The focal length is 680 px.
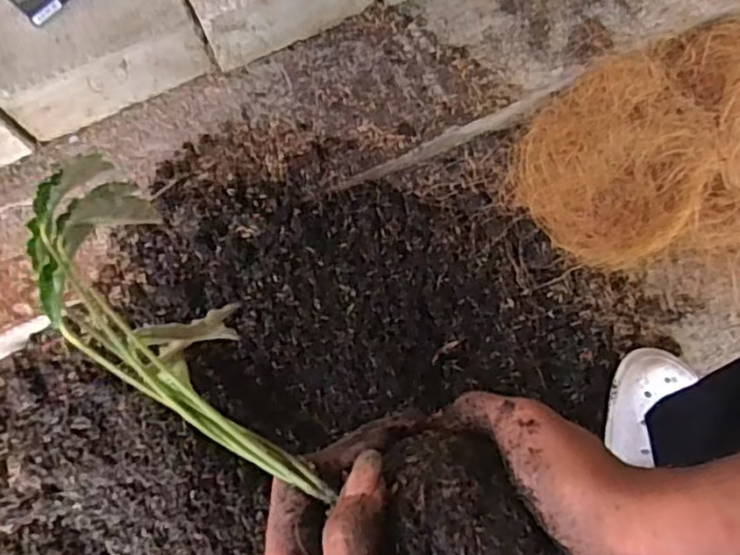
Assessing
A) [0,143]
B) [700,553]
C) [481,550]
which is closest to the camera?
[700,553]

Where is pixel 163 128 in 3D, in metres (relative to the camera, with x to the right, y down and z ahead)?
(-0.222, -0.163, 0.748)

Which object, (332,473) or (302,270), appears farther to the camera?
(302,270)

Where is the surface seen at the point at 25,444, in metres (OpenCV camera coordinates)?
(-0.338, 0.163, 0.704)

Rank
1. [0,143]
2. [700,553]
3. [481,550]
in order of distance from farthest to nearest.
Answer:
[0,143] > [481,550] > [700,553]

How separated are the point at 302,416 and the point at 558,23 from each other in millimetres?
515

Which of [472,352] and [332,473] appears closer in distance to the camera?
[332,473]

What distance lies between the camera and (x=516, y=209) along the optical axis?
2.431 feet

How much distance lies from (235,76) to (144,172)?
145mm

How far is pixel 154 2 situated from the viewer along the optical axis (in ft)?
2.194

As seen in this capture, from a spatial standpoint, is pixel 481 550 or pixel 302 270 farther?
pixel 302 270

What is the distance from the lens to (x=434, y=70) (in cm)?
75.0

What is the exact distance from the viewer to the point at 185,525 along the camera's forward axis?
0.630 meters

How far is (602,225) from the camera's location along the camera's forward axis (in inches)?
27.74

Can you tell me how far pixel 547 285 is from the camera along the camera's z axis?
729 millimetres

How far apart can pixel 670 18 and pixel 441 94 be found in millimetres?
276

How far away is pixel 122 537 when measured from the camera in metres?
0.681

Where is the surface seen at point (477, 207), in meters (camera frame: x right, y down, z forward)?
(0.123, -0.080, 0.765)

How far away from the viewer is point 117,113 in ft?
2.483

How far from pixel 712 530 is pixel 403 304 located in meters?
0.496

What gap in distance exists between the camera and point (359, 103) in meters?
0.749

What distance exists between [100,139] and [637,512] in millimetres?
677

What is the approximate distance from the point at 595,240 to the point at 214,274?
1.290 ft
